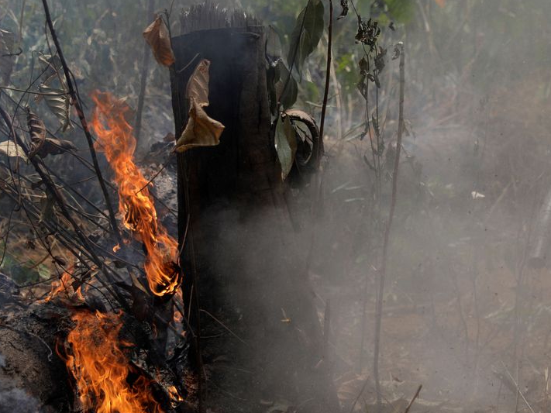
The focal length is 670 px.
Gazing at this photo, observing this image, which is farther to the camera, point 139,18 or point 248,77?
point 139,18

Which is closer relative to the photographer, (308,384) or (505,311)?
(308,384)

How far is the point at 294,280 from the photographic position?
292 cm

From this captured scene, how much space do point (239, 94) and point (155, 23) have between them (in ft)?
1.66

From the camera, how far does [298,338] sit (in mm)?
2986

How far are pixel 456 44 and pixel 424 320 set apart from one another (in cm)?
369

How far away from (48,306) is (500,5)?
5.98m

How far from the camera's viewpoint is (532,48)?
698 centimetres

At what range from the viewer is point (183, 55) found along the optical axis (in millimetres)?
2540

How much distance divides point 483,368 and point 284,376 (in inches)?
56.4

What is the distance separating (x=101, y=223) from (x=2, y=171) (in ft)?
2.96

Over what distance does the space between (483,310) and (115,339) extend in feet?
9.14

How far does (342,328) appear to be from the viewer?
4.23m

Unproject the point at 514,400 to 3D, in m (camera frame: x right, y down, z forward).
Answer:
(1.27, 1.04, 3.45)

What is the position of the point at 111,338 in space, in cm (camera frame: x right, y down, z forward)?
(-64, 52, 267)

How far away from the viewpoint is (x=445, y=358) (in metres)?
3.95

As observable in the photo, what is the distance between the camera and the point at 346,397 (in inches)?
131

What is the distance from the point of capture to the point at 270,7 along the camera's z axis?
20.2 ft

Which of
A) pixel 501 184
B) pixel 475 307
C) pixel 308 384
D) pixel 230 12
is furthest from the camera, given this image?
pixel 501 184

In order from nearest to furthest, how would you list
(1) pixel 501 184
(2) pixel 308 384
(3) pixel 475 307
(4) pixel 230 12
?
(4) pixel 230 12 < (2) pixel 308 384 < (3) pixel 475 307 < (1) pixel 501 184

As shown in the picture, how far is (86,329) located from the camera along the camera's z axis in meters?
2.62

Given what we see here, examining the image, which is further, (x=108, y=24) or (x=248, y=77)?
(x=108, y=24)

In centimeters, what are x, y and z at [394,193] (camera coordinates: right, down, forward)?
(51, -6, 284)
